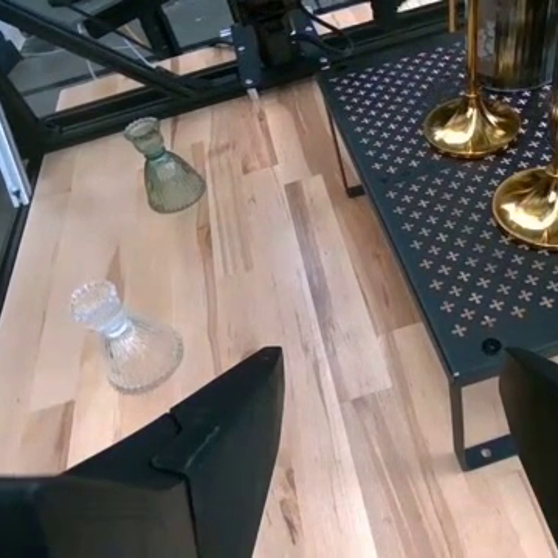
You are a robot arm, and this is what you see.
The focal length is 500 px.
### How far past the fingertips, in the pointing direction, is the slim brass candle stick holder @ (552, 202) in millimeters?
About 183mm, forward only.

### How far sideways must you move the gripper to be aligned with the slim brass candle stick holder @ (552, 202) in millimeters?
Roughly 100mm right for the slim brass candle stick holder @ (552, 202).

